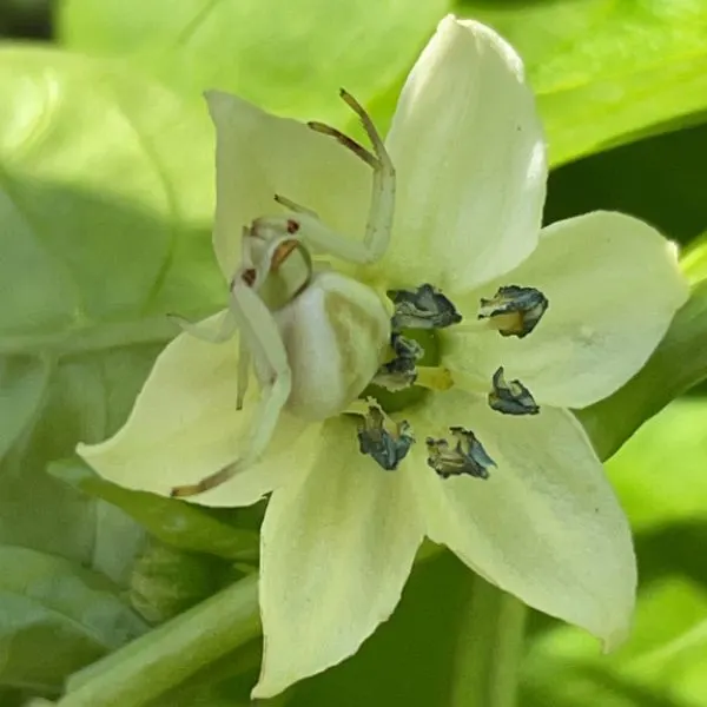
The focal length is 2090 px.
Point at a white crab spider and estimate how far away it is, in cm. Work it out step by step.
Position in the image: (306, 309)
Edges: (207, 489), (370, 121)
Span in the image = √((370 − 207)² + (489 − 121)²) = 402 px
Physical span ≈ 1.4 cm
Distance from the camera = focal length × physical span ÷ span in the image = 2090 × 1.4 ÷ 402 = 7.3 cm
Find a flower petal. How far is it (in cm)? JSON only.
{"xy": [332, 559], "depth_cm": 7.4}
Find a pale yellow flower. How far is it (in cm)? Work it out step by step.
Position in the image: (461, 433)
Edges: (334, 663), (484, 27)
Span in the image = √((484 − 334)² + (663 − 27)²) = 653 px
Physical span ≈ 2.4 cm
Distance from the camera = focal length × physical span ÷ span in the image = 2090 × 2.4 ÷ 653 = 7.7 cm
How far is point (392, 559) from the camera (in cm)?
7.5
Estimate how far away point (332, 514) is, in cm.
7.5
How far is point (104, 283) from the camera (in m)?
0.088
